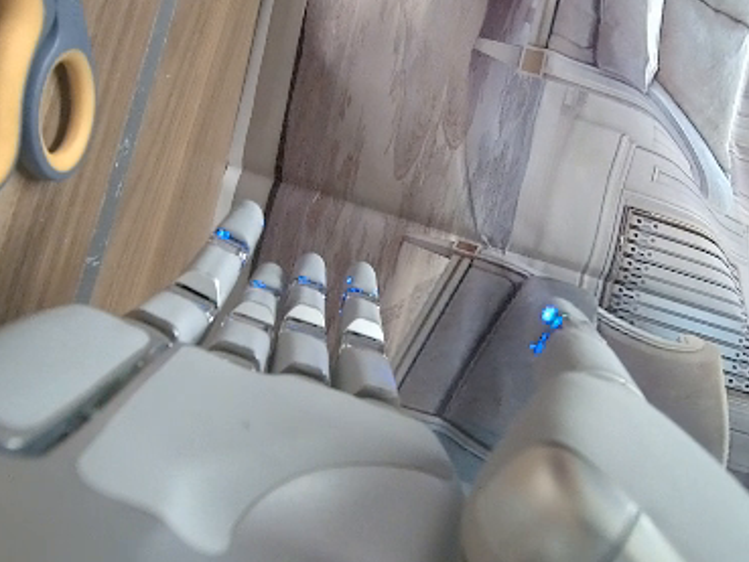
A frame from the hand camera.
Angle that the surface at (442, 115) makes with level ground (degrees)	85
